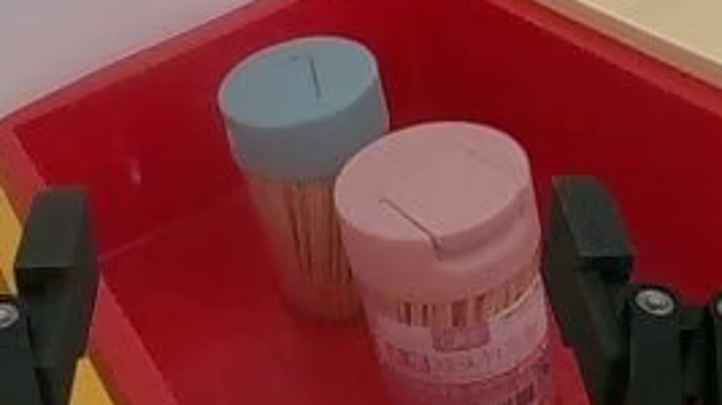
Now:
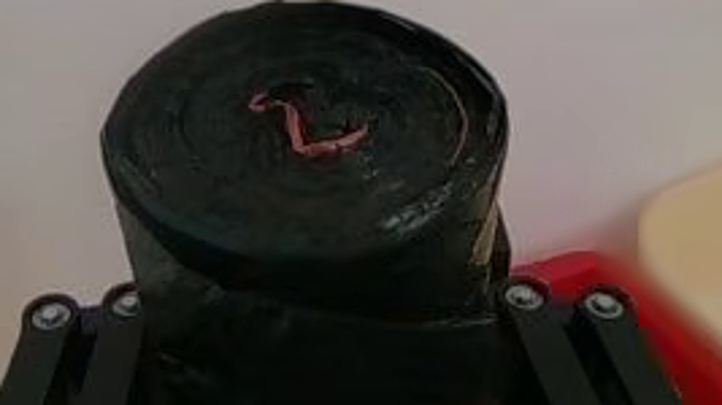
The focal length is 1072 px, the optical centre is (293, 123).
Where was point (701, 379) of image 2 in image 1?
[488, 25]
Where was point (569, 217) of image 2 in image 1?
out of view
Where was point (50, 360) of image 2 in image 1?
on the gripper
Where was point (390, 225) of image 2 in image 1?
moved
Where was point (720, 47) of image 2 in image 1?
out of view
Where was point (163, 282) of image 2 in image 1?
on the gripper
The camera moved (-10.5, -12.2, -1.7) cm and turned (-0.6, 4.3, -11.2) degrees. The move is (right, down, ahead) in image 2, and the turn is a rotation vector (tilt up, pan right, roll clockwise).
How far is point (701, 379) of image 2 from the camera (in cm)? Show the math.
Match in image 1: (488, 25)
Lens distortion: small
Corrected for the turn = (488, 25) rotated by (0.6, -4.3, 11.2) degrees = (423, 46)
Parallax in y = 46 − 379 = -333 px
Pixels from centre = 46 − 123 = -77 px
Depth = (focal length × move down − pixels from centre × move ahead) / parallax = (1072 × (-12.2) − (-77) × (-1.7)) / (-333) = (-13078.4 − 130.9) / (-333) = -13209.3 / (-333) = 39.7 cm
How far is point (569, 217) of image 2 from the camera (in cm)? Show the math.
Match in image 1: out of view, so can't triangulate
Estimated depth ≈ 45.4 cm
